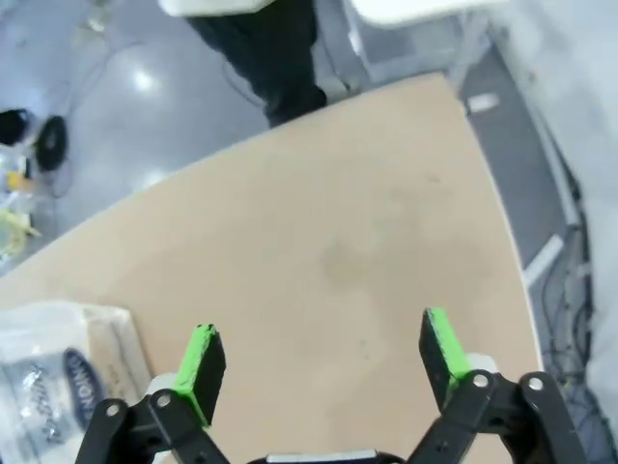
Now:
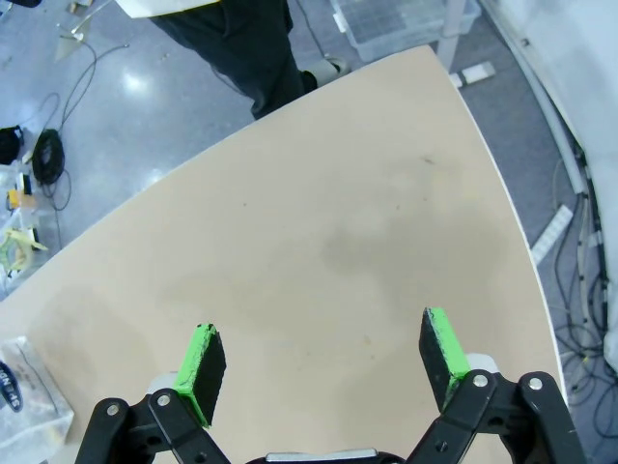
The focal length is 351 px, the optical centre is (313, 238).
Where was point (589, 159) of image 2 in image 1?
[583, 193]
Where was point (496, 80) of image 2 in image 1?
[500, 111]
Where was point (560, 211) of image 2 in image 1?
[551, 240]
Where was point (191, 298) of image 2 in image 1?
[197, 291]
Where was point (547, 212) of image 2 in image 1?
[539, 240]
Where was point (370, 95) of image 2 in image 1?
[385, 116]
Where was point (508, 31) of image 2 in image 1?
[516, 64]
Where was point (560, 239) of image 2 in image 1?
[549, 267]
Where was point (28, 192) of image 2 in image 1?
[28, 176]
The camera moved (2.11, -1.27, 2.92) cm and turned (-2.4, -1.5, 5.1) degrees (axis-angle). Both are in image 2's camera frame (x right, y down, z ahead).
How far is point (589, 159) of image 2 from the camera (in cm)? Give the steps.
In image 1: (583, 193)
Lens distortion: too large to triangulate
Estimated depth ≈ 105.5 cm
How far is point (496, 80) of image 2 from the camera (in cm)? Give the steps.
In image 1: (500, 111)
Lens distortion: too large to triangulate
Estimated depth ≈ 122.4 cm
